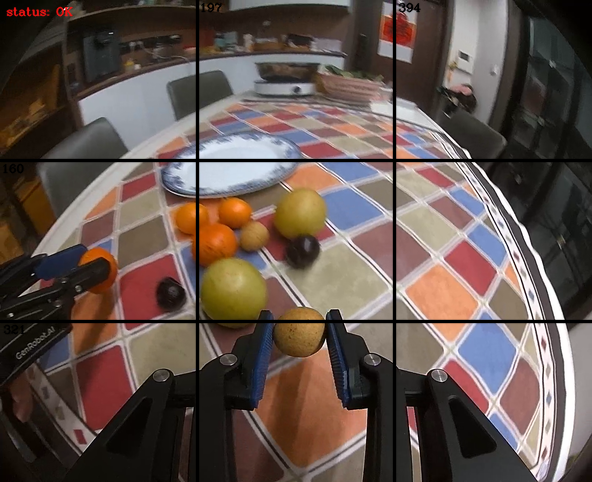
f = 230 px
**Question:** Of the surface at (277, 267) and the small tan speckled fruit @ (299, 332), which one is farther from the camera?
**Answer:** The surface at (277, 267).

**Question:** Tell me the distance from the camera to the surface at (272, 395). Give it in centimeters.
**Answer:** ~13.2 cm.

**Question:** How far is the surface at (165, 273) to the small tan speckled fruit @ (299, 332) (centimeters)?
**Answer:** ~15.6 cm.

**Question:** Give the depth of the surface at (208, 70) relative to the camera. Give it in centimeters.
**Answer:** ~110.0 cm.

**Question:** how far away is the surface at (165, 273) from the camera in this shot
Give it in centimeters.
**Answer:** ~19.1 cm.

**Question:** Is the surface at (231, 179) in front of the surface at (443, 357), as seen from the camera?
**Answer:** No.

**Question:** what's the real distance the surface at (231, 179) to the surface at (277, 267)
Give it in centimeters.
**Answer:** ~16.4 cm.

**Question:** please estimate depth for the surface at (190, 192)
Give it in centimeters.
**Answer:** ~25.5 cm.

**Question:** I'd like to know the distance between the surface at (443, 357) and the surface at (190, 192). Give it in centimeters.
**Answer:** ~32.2 cm.

